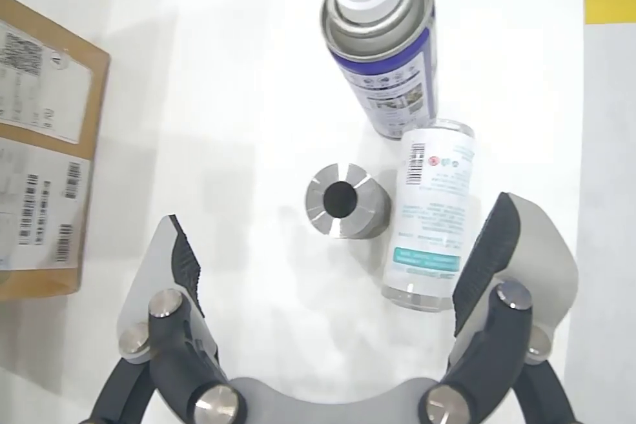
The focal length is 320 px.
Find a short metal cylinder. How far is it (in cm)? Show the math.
Position in the image: (347, 204)
Edge pixels: (348, 163), (348, 238)
Apparent size = 238 - 163 = 75 px
True size ≈ 3.8 cm
Depth = focal length · true size / apparent size = 320 · 3.8 / 75 = 16.2 cm
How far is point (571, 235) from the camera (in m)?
0.169
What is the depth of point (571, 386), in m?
0.622
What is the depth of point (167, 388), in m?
0.067
